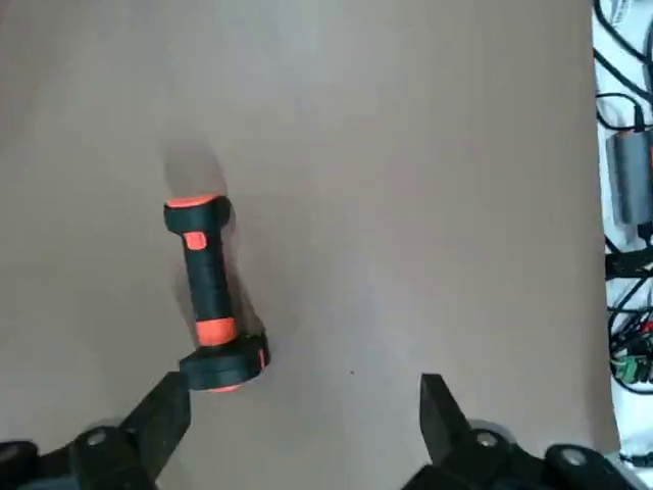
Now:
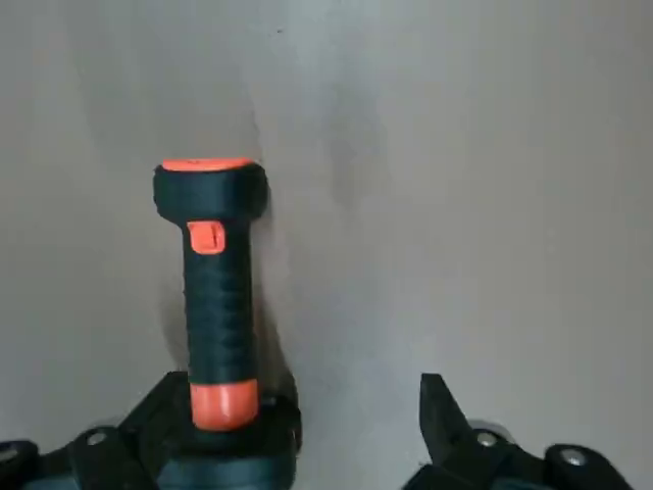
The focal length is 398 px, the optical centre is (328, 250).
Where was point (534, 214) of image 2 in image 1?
[400, 205]
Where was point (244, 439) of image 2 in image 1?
[228, 348]
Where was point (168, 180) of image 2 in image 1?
[172, 212]
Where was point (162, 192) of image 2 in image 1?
[169, 218]
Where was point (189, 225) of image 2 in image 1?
[185, 234]
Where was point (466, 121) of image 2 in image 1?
[349, 153]
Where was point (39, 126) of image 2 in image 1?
[88, 180]
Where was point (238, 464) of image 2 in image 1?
[225, 360]
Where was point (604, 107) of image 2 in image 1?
[434, 135]
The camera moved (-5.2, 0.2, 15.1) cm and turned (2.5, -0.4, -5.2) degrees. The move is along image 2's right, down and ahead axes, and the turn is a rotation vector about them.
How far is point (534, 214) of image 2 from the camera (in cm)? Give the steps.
Same point in image 1: (400, 205)
Lens distortion: small
Without the rotation = (400, 205) rotated by (-2.5, 0.4, 5.2) degrees = (406, 229)
Disparity in x = 406 - 534 = -128 px
Pixels from centre = 406 - 328 = 78 px
Depth = (focal length * move right - pixels from centre * move ahead) / disparity = (398 * (-5.2) - 78 * 15.1) / (-128) = (-2069.6 - 1177.8) / (-128) = -3247.4 / (-128) = 25.4 cm
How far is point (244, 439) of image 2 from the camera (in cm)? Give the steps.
Same point in image 1: (228, 348)
Lens distortion: small
Without the rotation = (228, 348) rotated by (-2.5, 0.4, 5.2) degrees = (220, 357)
Disparity in y = 357 - 439 = -82 px
Pixels from centre = 357 - 250 = 107 px
Depth = (focal length * move down - pixels from centre * move ahead) / disparity = (398 * 0.2 - 107 * 15.1) / (-82) = (79.6 - 1615.7) / (-82) = -1536.1 / (-82) = 18.7 cm
